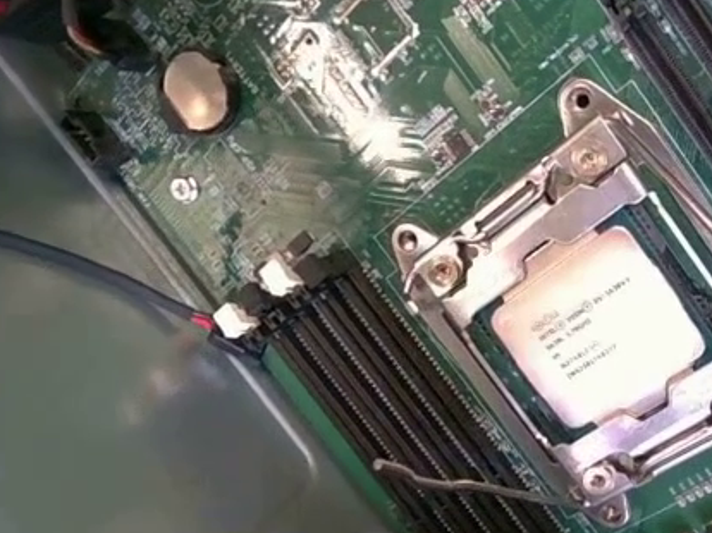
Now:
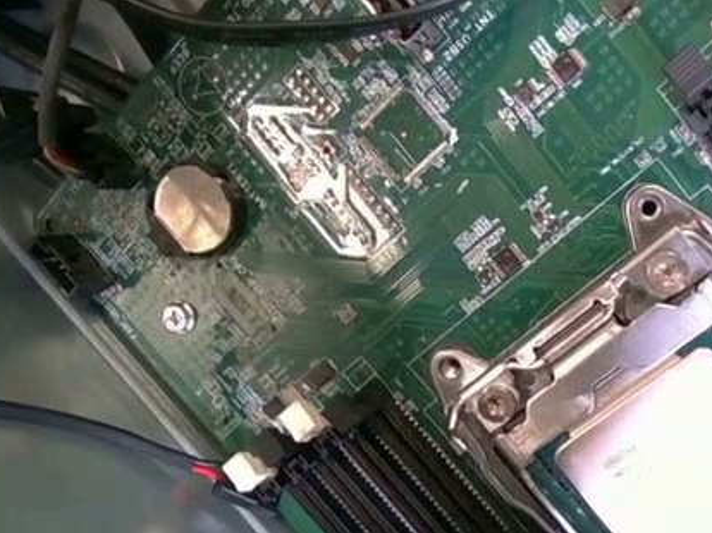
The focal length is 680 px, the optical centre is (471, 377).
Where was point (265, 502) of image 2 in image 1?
[251, 351]
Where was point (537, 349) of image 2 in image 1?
[478, 223]
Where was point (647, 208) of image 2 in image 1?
[581, 101]
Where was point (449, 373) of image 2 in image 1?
[408, 246]
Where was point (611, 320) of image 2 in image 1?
[541, 199]
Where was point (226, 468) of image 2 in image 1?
[216, 316]
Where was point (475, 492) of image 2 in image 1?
[427, 353]
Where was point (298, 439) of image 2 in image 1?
[275, 293]
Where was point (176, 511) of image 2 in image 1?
[176, 355]
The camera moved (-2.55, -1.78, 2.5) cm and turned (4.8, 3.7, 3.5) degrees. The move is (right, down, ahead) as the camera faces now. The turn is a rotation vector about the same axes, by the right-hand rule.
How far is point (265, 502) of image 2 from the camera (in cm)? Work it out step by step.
Match in image 1: (251, 351)
Lens distortion: small
Without the rotation = (251, 351) rotated by (-4.8, -3.7, -3.5) degrees = (202, 423)
Parallax in y = 423 − 502 = -79 px
Pixels from centre = 423 − 377 = 46 px
Depth = (focal length × move down − pixels from centre × move ahead) / parallax = (680 × (-1.78) − 46 × 2.5) / (-79) = (-1210.4 − 115) / (-79) = -1325.4 / (-79) = 16.8 cm
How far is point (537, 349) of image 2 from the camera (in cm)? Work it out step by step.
Match in image 1: (478, 223)
Lens distortion: small
Without the rotation = (478, 223) rotated by (-4.8, -3.7, -3.5) degrees = (427, 283)
Parallax in x = 427 − 537 = -110 px
Pixels from centre = 427 − 471 = -44 px
Depth = (focal length × move right − pixels from centre × move ahead) / parallax = (680 × (-2.55) − (-44) × 2.5) / (-110) = (-1734 − (-110)) / (-110) = -1624 / (-110) = 14.8 cm
